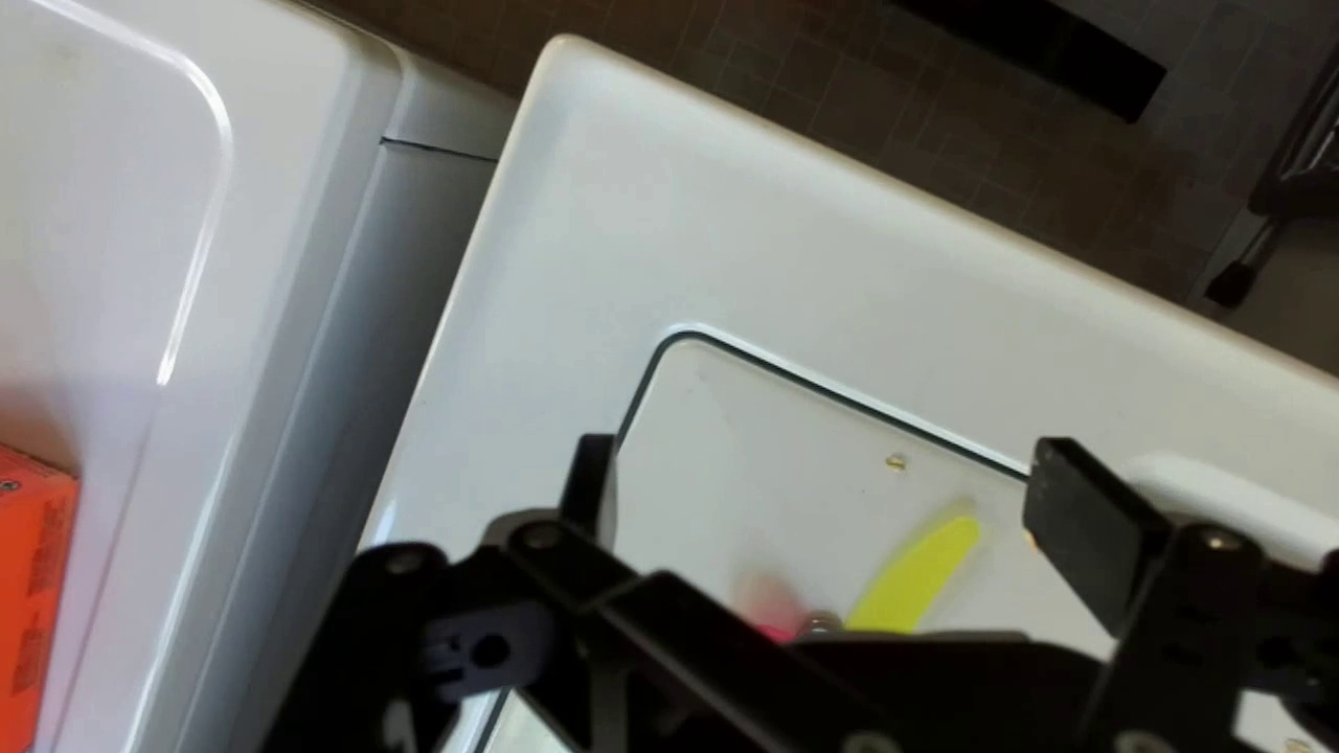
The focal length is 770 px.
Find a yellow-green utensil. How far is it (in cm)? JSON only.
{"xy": [912, 575], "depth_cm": 30.4}
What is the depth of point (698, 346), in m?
0.294
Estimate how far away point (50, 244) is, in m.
0.319
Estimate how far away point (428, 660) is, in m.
0.096
